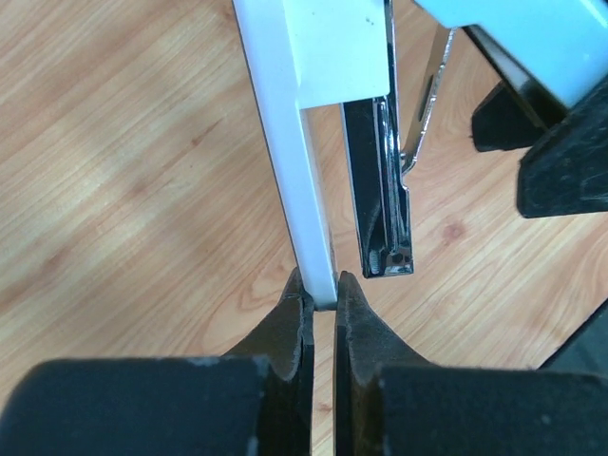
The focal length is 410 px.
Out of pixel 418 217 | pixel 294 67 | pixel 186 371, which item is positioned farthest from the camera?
pixel 418 217

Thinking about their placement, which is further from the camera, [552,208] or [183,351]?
[183,351]

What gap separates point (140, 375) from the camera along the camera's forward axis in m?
0.033

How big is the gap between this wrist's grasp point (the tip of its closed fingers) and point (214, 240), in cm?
9.4

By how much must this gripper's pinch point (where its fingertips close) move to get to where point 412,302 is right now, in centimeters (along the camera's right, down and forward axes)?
(5.8, 2.7, 9.8)

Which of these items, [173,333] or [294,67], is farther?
[173,333]

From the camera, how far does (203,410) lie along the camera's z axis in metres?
0.031

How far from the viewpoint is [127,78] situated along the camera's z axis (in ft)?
0.690

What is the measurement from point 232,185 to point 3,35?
124 millimetres

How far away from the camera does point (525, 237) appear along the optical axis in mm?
256

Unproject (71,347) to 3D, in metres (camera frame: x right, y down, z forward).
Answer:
(-0.119, 0.061, 0.216)

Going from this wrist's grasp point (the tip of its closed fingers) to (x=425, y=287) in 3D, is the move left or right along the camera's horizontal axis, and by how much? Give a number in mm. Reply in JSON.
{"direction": "right", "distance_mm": 66}

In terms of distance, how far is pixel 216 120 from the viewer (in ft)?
0.718

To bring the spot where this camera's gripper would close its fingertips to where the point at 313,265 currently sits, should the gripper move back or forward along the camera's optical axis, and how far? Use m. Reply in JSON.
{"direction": "back", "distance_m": 0.044}

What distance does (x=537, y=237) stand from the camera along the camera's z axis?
0.258 metres

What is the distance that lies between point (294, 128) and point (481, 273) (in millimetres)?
209

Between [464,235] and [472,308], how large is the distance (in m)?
0.048

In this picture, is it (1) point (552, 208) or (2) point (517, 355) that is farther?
(2) point (517, 355)

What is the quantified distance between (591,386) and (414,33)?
9.48 inches

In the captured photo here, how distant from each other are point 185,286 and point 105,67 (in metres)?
0.116

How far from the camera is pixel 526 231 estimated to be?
256mm

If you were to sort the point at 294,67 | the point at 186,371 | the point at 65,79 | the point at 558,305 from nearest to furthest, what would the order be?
the point at 186,371, the point at 294,67, the point at 65,79, the point at 558,305

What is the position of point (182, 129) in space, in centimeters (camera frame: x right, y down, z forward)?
(-6.2, -5.1, 21.7)

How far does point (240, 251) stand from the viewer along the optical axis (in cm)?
22.7

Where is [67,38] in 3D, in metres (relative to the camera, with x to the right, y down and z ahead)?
(-0.113, -0.091, 0.204)

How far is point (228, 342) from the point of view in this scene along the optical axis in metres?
0.230

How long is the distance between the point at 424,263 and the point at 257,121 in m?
0.128
